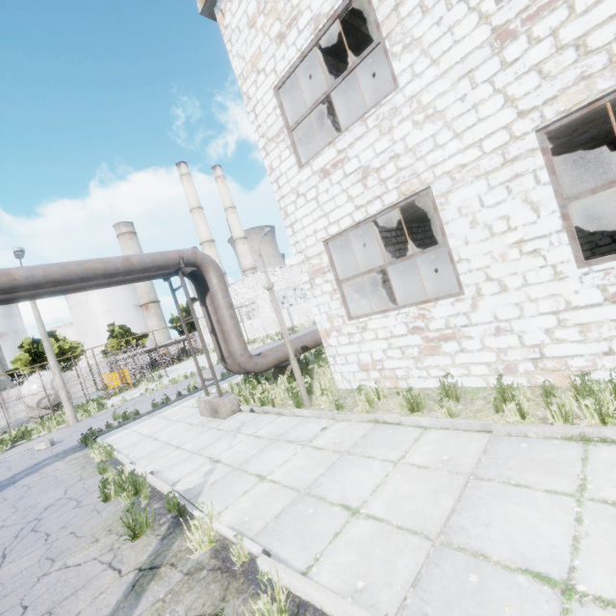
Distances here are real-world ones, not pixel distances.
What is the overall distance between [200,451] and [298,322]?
29564mm

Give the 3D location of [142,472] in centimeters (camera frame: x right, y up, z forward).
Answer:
(-368, -366, 687)

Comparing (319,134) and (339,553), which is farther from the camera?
(319,134)

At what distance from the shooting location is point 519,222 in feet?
16.0

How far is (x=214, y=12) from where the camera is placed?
28.1 ft

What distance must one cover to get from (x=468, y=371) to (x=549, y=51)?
505cm

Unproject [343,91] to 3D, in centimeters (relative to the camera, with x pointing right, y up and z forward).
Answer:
(131, 807, 1151)

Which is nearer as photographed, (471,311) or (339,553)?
(339,553)

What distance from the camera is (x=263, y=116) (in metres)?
8.12

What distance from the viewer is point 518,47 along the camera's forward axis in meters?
4.39

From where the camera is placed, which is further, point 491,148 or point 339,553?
point 491,148

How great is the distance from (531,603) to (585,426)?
232 cm

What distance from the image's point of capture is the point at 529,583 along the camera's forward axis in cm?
235

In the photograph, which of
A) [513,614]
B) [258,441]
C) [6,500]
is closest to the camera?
[513,614]

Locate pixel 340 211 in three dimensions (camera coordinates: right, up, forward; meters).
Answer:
(0.75, 2.25, 7.16)

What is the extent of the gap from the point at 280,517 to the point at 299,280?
3721 centimetres

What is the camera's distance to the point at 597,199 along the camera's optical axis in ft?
35.4

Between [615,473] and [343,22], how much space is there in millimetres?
13451

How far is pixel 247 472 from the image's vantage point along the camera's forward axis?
554 cm

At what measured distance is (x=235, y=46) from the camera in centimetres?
822

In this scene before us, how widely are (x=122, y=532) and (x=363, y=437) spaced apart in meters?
4.16

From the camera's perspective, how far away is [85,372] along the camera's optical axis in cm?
4134

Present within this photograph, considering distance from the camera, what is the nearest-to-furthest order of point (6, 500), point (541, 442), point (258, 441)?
point (541, 442)
point (258, 441)
point (6, 500)
